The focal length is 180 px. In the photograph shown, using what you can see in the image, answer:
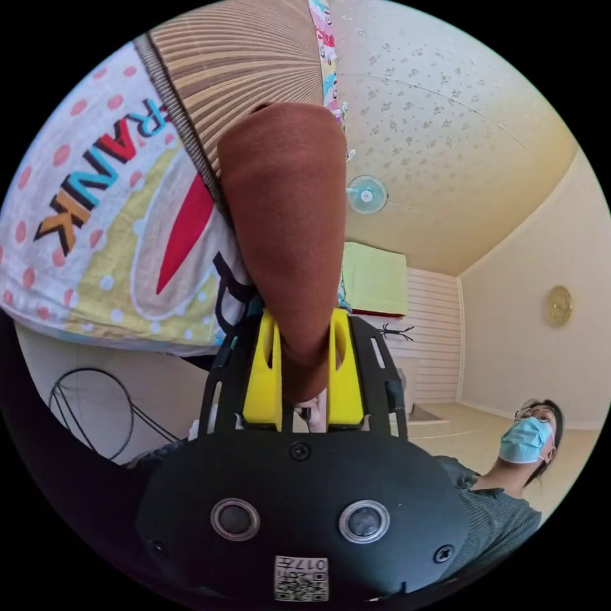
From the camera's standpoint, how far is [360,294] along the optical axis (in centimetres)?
204.7

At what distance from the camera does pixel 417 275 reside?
236.7 cm

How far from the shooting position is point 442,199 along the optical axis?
125.7cm

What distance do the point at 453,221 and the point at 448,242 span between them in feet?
1.228

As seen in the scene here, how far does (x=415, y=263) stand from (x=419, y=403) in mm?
1987

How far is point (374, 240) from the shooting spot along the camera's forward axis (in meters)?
2.106

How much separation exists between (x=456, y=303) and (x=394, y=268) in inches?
48.94

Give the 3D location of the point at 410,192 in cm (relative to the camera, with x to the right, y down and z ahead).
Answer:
(97.7, -114.5, 133.3)

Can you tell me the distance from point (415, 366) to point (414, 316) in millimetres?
682

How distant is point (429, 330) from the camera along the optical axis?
2.168 metres

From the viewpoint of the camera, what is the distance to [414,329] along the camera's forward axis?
2182mm

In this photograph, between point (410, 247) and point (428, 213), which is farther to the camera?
point (410, 247)

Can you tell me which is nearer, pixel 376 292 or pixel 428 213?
pixel 428 213

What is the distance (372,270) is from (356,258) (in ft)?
0.822

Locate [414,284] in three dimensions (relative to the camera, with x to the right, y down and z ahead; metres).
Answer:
(1.532, -0.391, 2.330)

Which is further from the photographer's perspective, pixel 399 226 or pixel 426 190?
pixel 399 226

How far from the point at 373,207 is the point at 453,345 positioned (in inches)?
88.00

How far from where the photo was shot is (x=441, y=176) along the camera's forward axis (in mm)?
1037

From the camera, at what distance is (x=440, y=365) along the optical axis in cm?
205.5

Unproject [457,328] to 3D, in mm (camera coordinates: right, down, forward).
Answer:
(2245, 246, 2150)

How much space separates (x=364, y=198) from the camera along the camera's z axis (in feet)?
4.195
